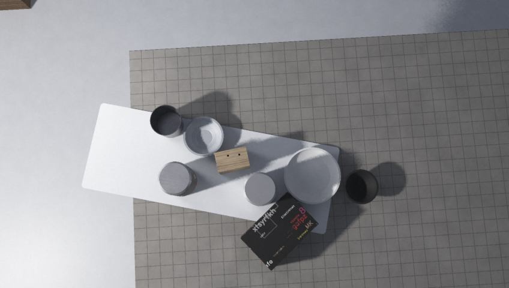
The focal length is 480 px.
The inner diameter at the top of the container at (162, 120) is 7 centimeters.
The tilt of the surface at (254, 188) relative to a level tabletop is 0°.
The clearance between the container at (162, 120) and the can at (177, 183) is 7 centimeters.
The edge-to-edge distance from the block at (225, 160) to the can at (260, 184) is 2 centimeters.
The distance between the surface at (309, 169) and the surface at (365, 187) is 14 centimeters.
